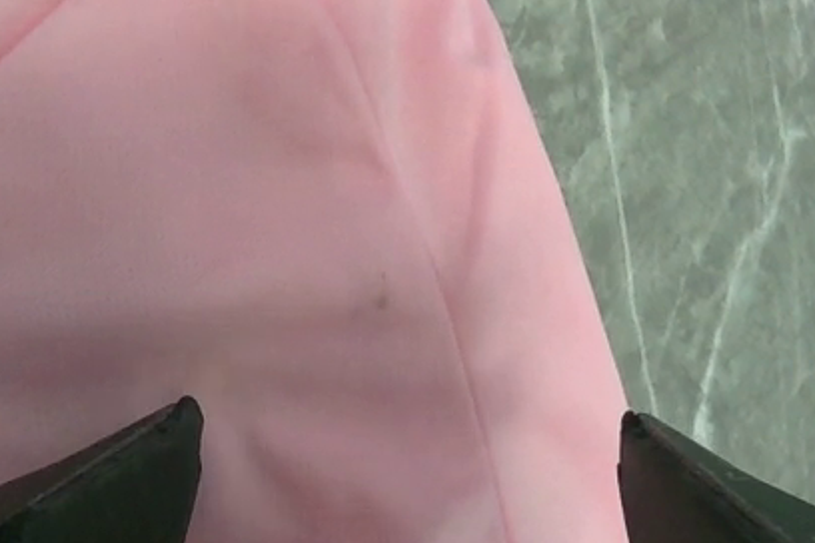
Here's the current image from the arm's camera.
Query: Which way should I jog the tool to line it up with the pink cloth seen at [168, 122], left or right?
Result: left
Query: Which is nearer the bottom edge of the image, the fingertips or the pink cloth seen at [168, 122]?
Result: the fingertips
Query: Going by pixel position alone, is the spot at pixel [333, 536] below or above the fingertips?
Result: below
